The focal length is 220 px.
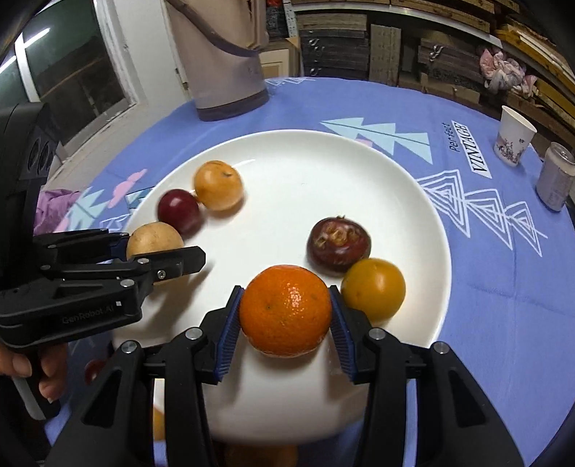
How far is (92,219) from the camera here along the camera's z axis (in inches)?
9.85

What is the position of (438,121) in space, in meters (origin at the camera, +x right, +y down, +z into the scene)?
(0.266, -0.197, 0.287)

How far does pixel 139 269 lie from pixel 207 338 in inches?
2.14

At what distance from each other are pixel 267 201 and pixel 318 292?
12.0cm

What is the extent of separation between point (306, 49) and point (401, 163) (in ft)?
3.993

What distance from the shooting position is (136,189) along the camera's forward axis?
26.9 cm

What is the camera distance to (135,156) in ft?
1.124

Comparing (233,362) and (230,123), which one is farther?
(230,123)

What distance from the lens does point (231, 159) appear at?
22.0 centimetres

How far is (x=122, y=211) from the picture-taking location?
0.245m

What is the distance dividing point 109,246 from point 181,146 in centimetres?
25.8

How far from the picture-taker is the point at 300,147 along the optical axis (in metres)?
0.212

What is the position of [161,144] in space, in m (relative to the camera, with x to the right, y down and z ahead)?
(-0.240, -0.172, 0.352)

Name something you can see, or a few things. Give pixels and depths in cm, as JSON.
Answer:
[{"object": "brown fruit", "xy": [339, 246], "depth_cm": 13.2}]

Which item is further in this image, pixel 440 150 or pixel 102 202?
pixel 102 202

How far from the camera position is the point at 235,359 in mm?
119

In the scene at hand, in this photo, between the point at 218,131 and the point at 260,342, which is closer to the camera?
the point at 260,342

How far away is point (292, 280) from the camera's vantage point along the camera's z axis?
96 mm
